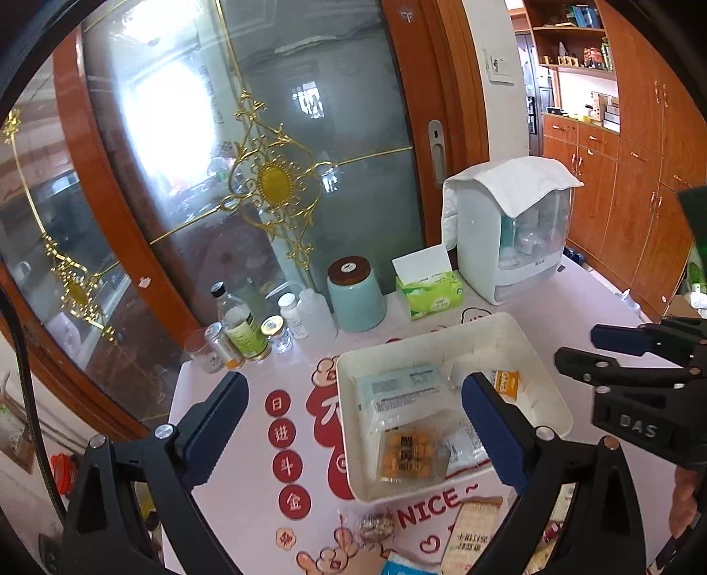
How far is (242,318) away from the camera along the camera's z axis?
1.720 feet

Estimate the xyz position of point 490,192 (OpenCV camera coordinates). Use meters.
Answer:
(0.229, -0.177, 0.383)

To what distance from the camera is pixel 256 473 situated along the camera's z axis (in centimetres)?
38.0

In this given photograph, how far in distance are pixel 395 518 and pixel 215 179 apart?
64.0cm

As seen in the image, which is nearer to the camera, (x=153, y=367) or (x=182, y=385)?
(x=182, y=385)

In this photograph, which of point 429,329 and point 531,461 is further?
point 429,329

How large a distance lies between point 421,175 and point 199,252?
0.501 meters

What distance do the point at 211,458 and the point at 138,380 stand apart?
95.7 centimetres

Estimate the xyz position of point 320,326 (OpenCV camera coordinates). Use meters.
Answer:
(-0.066, 0.056, 0.563)

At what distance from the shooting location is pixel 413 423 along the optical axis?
0.357 meters

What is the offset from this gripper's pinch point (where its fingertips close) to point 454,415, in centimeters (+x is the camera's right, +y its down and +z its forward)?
(15.1, 13.6, 22.6)

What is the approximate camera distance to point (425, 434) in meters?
0.347

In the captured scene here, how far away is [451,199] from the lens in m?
0.504

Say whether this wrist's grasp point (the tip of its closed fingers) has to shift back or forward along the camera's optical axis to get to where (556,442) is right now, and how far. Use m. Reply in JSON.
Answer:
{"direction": "back", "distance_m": 0.073}

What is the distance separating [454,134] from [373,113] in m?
0.181

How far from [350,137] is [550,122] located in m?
1.953

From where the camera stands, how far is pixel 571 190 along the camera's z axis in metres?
0.404

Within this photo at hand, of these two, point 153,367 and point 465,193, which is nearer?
point 465,193

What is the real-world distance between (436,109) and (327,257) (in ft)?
1.348

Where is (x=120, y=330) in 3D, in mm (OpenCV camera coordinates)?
(-1290, 168, 1099)

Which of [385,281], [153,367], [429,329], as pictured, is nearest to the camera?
[429,329]

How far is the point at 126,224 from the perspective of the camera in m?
0.390

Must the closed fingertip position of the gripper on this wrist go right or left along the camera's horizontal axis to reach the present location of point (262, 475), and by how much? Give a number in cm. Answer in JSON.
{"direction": "left", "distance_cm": 15.2}

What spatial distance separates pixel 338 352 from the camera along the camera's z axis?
1.820 feet

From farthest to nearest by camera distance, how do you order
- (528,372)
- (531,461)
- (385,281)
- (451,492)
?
(385,281) > (528,372) > (451,492) > (531,461)

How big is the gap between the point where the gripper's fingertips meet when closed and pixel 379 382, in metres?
0.332

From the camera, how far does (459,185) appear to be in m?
0.459
